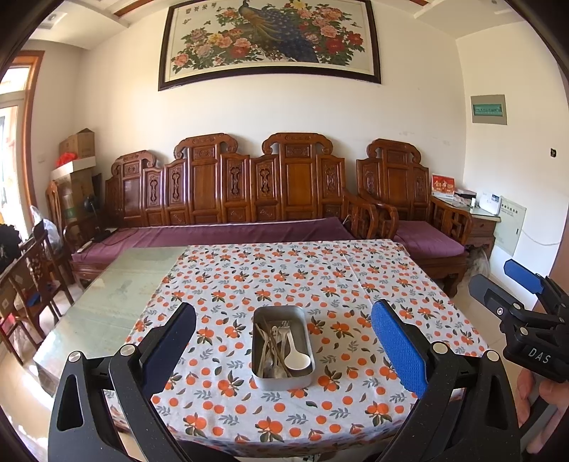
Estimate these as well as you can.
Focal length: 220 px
From the lens, pixel (105, 173) is about 4.9 feet away.
Of the pair pixel (270, 110) and pixel (297, 340), the one farther out is pixel (270, 110).
Going straight from pixel (297, 340) to pixel (270, 110) covers 5.1 feet.
The photo places pixel (294, 147) at a depth of 4.9 feet.
The actual distance between pixel (215, 86) and pixel (294, 147) is close to 2.7 feet.
The estimated distance from pixel (105, 173) to pixel (225, 154) is 4.1 feet.
The depth of pixel (225, 154) is 4.9 feet.
The camera sees pixel (342, 93) at a depth of 4.5 feet.
